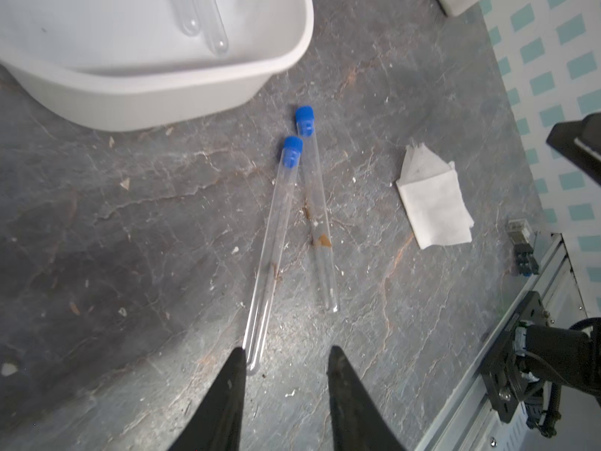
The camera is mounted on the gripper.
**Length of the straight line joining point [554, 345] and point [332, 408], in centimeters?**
It's about 38.4 centimeters.

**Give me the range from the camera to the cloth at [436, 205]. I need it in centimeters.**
27.5 centimeters.

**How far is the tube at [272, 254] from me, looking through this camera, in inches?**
Estimated at 7.3 inches.

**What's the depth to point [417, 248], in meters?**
Maybe 0.284 meters.

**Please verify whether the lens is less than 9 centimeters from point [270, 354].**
no

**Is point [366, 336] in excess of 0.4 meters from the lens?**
no

